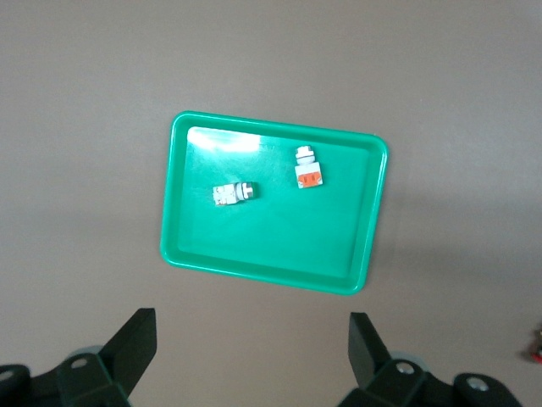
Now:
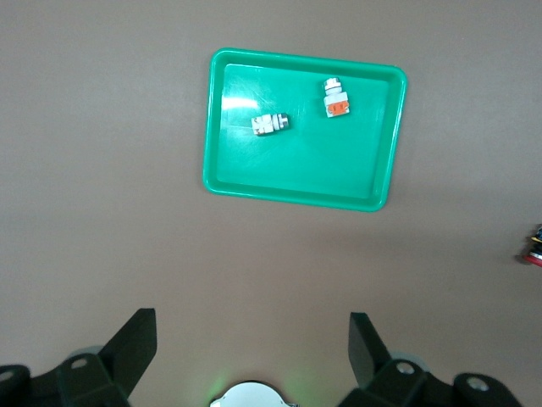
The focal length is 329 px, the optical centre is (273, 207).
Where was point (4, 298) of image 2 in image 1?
out of view
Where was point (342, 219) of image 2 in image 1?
[316, 299]
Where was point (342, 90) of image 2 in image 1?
[315, 159]
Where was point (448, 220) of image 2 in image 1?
[439, 306]
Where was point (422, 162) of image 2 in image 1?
[407, 239]
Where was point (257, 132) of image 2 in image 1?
[219, 203]
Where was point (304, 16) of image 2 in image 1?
[275, 78]
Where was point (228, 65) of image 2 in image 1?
[192, 128]
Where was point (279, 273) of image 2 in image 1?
[245, 356]
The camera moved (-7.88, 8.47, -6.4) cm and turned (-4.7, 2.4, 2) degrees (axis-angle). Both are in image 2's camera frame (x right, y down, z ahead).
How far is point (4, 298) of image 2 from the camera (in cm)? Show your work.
In image 1: out of view, so can't triangulate
Estimated depth ~ 69.1 cm
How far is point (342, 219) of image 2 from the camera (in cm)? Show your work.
In image 1: (316, 299)
Lens distortion: small
Corrected for the turn = (316, 299) rotated by (4.7, -2.4, -2) degrees = (304, 269)
Shift in y = 269 - 219 = 50 px
Pixels from centre = 269 - 207 = 62 px
Depth = (focal length * move down - pixels from centre * move ahead) / shift = (329 * 8.47 - 62 * (-6.4)) / 50 = (2786.63 - (-396.8)) / 50 = 3183.43 / 50 = 63.7 cm
